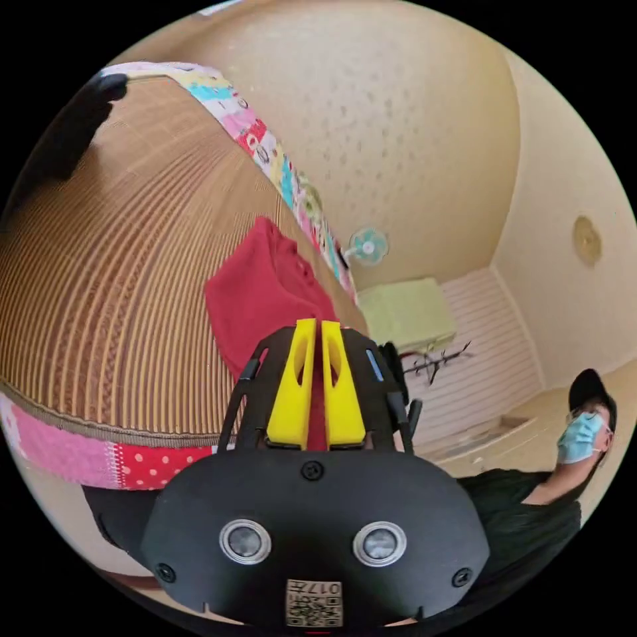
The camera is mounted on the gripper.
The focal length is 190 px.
For this image, determine the depth of the point at (421, 265). Tell me briefly.
Roughly 2.37 m from the viewpoint.

camera to the point at (409, 378) longer than camera to the point at (387, 208)? Answer yes or no.
Yes

Looking at this photo, what's the depth of the point at (470, 367)? Tell me briefly.
Maybe 2.26 m.

Distance between the point at (362, 251) and the point at (448, 302) please
Tell me briefly.
I get 2.02 m.

Compute the depth difference, the point at (448, 302) minus the point at (362, 251). Tell me briefly.
Depth difference is 1.01 m.

Give me the depth of the point at (191, 403). Tell me briefly.
I'd say 0.18 m.

Give me the direct distance from the point at (421, 265) to the point at (387, 208). Tell me briefly.
Estimated: 1.14 m.

